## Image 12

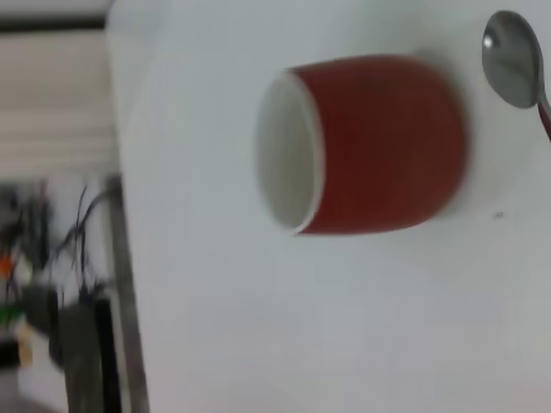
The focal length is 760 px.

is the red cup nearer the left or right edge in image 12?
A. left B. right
B. right
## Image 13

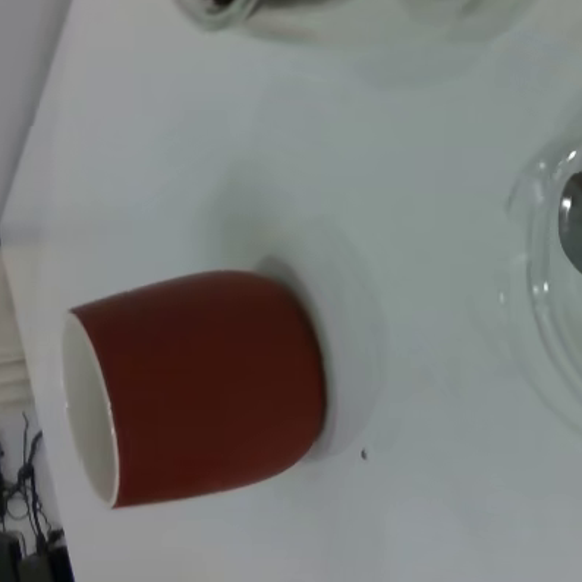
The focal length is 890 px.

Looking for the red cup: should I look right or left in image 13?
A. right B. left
B. left
